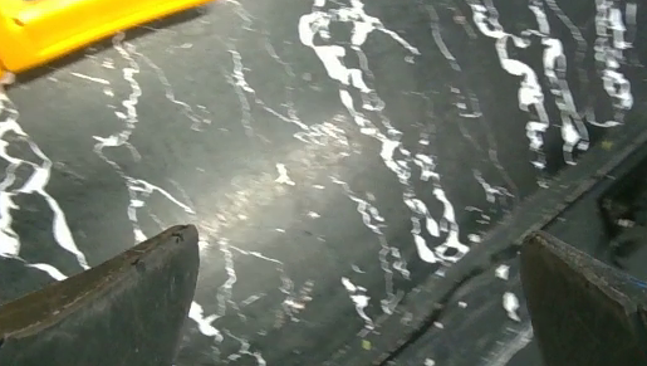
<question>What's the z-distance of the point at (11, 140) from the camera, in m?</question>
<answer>approx. 0.298 metres</answer>
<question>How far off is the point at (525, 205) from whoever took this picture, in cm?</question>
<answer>approx. 45.2 centimetres</answer>
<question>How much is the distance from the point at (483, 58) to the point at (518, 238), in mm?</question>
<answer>approx. 155 millimetres</answer>
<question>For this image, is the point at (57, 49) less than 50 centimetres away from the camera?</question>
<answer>yes</answer>
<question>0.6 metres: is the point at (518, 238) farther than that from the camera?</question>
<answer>no</answer>
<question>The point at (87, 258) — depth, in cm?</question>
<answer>approx. 31.8 centimetres</answer>
